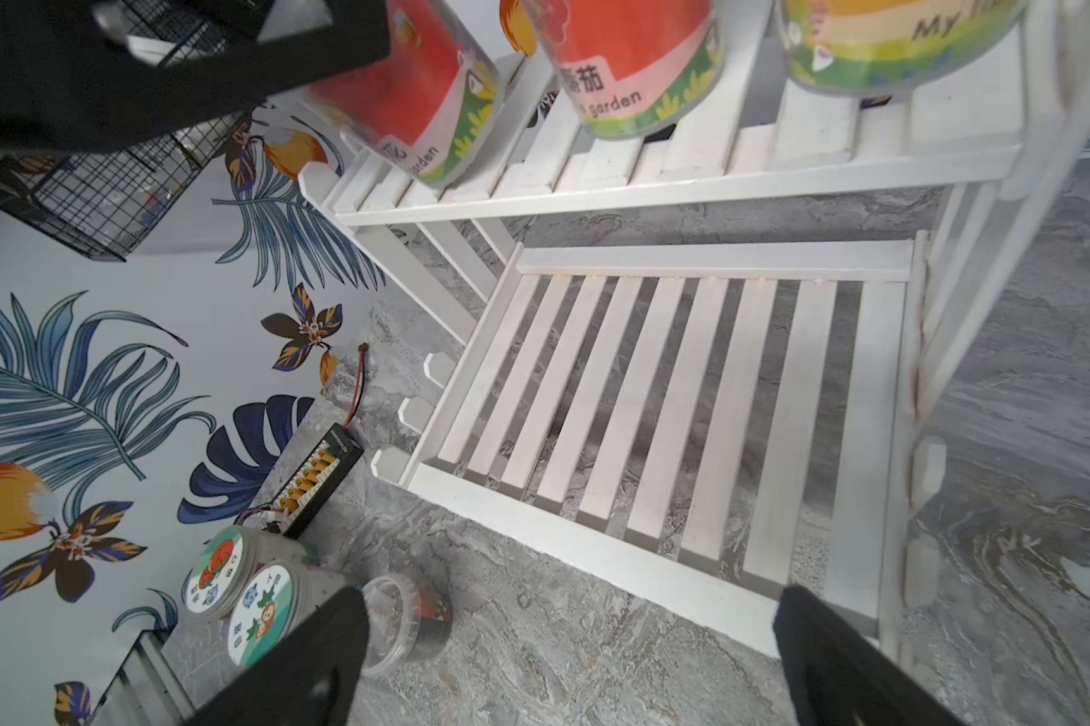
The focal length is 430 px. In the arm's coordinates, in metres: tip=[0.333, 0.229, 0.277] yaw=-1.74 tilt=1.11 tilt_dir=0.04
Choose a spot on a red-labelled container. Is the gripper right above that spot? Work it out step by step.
Red-labelled container: at (421, 101)
Spot straight below the gripper: (727, 665)
Error right in the picture ≈ -0.044 m
Error up in the picture ≈ 0.155 m
Picture right, in the arm's axes = (cos(yaw), sin(yaw)) = (cos(-1.74), sin(-1.74)) = (-0.168, -0.986)
Picture up, in the arm's axes = (-sin(yaw), cos(yaw)) = (0.986, -0.168)
Move = error right × picture right + error up × picture up = -0.044 × (-0.168, -0.986) + 0.155 × (0.986, -0.168) = (0.160, 0.017) m
New position = tip + move = (0.333, 0.229) + (0.160, 0.017) = (0.493, 0.246) m
Length of the move = √(0.160² + 0.017²) = 0.161 m
Lined up (within 0.02 m)? 0.161 ≥ 0.02, so no
